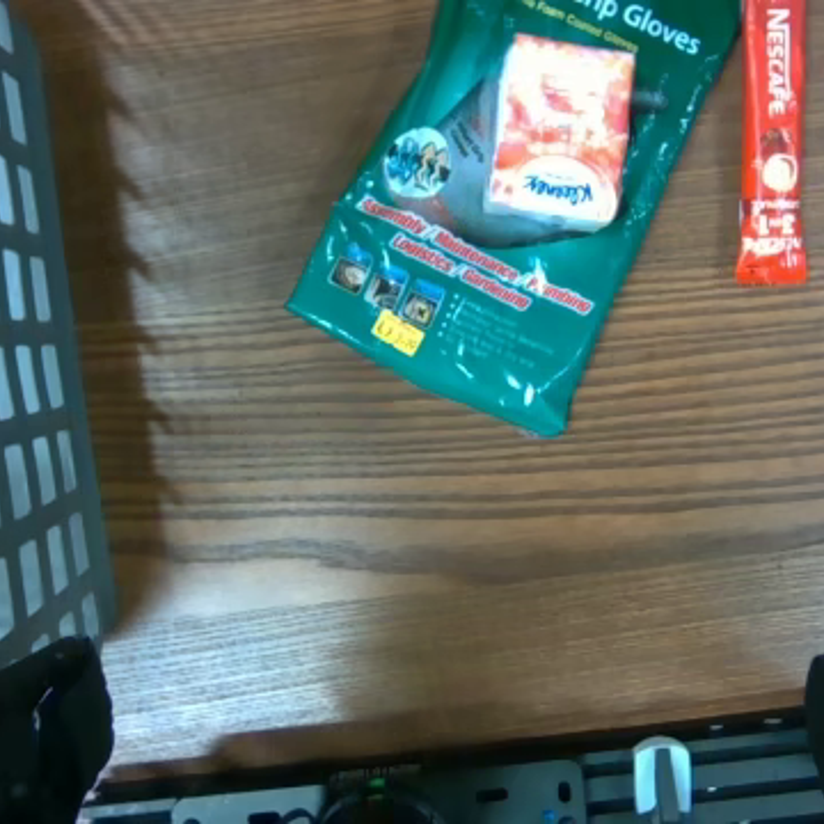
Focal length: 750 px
If a gripper meant to grasp the rightmost of the packet at column 774, row 259 or the green package in the image slipped onto the other one, which did it end up grasping?
=> the green package
If a detector's box slid from the green package onto the packet at column 774, row 259 by mistake, did it slide right or left?
=> right
